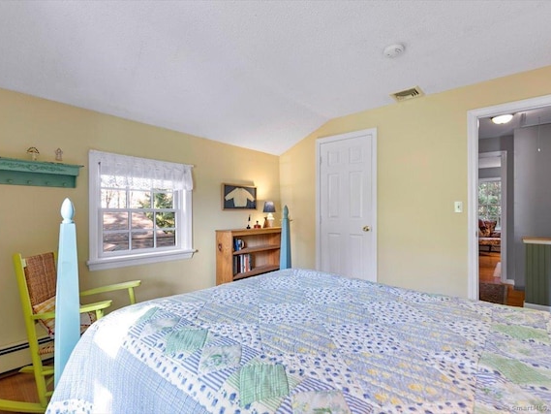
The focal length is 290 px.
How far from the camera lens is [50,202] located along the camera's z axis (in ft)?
7.68

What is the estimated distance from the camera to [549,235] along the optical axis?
3.66 meters

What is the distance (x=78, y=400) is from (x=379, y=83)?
9.94 feet

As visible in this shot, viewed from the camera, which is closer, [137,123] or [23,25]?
[23,25]

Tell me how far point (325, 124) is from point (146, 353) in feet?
11.0

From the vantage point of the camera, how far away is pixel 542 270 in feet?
10.3

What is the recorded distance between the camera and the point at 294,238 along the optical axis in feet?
13.5

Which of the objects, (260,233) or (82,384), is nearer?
(82,384)

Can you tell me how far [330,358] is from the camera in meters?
0.90

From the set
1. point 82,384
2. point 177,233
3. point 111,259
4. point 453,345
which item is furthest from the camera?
point 177,233

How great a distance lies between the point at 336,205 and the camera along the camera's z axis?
3.66 metres

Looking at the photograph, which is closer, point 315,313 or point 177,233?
point 315,313

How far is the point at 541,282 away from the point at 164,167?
4253 mm

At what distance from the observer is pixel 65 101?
239 cm

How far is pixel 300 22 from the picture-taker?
6.28 feet

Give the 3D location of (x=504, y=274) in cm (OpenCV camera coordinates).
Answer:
(358, 106, 448)

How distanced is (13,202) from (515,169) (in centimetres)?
550

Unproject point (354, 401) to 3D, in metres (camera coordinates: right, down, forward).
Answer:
(0.19, 0.47, 0.69)

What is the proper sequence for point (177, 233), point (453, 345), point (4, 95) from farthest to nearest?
point (177, 233) → point (4, 95) → point (453, 345)

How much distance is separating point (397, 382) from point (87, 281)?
103 inches

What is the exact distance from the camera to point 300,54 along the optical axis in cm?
225

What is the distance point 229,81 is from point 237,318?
206 cm

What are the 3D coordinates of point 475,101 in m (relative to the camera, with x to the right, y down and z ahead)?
(1.87, -0.99, 2.67)
